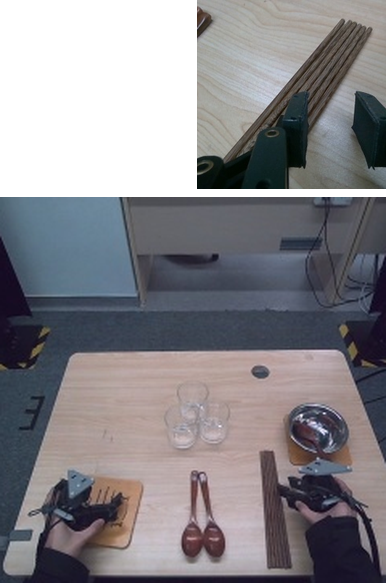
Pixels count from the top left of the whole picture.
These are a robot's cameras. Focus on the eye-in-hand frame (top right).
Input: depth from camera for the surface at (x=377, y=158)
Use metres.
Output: approximately 0.069 metres
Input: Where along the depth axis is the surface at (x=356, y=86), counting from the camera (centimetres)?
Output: approximately 12.6 centimetres
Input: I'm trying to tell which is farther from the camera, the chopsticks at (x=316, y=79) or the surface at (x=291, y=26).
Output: the surface at (x=291, y=26)
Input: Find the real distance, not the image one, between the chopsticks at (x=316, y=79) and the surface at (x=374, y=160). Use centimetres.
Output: approximately 7.7 centimetres
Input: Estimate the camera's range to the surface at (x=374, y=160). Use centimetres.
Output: approximately 7.0 centimetres
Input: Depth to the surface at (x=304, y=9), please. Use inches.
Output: approximately 7.1 inches
